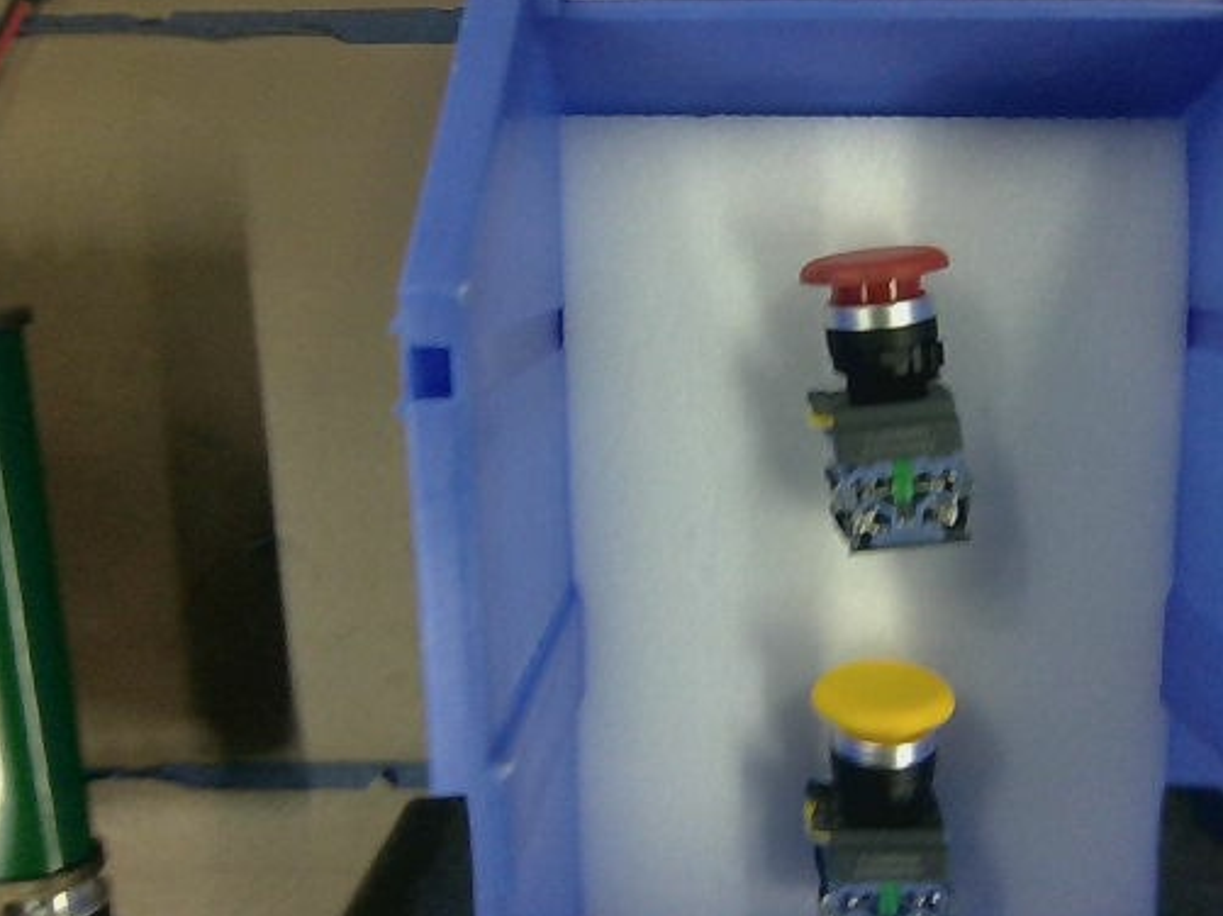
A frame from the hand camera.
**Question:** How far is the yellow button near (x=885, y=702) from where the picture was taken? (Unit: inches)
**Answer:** 12.3

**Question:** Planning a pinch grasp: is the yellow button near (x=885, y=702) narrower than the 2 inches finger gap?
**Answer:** yes

